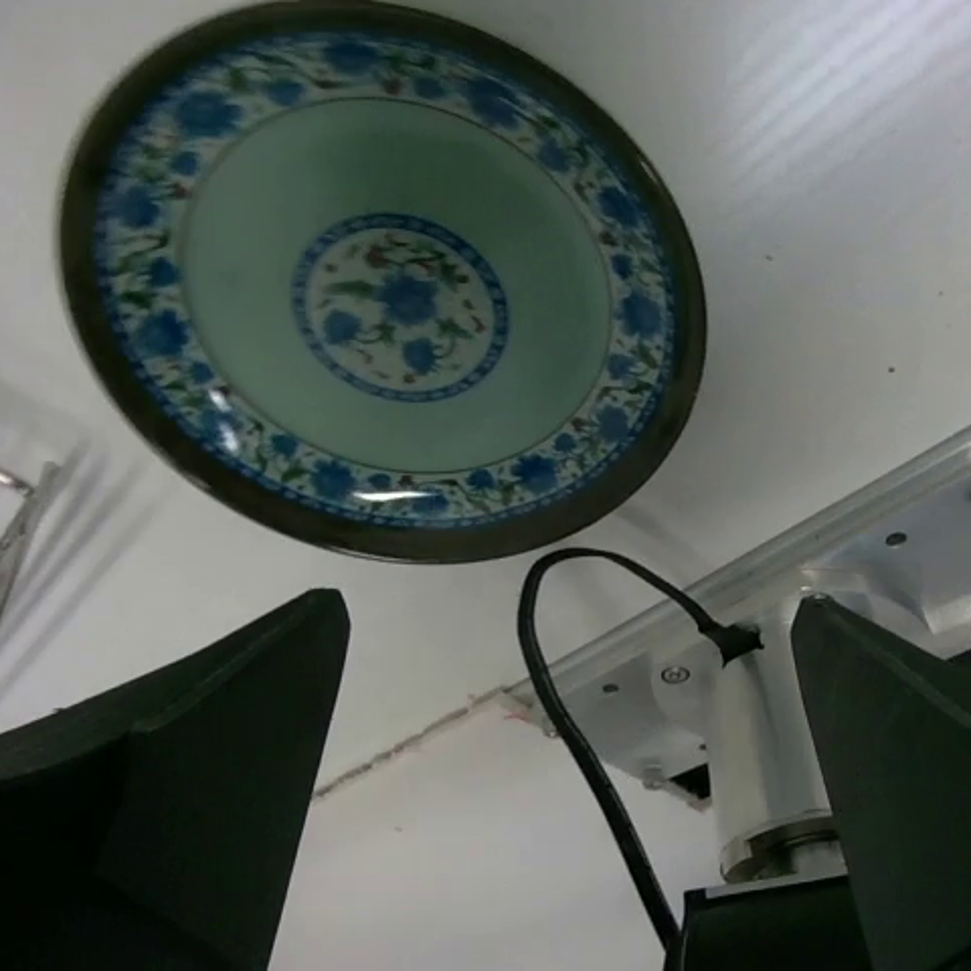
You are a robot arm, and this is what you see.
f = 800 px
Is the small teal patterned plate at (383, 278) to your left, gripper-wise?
yes
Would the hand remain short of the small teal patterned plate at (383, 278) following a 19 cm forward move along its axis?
no
